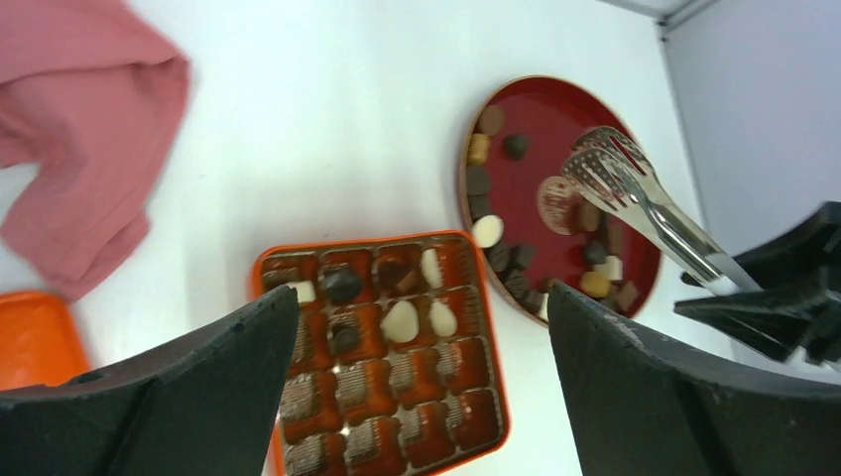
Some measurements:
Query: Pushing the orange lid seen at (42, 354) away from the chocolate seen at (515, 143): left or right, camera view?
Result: Left.
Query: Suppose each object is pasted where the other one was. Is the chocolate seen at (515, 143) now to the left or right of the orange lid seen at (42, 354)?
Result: Left.
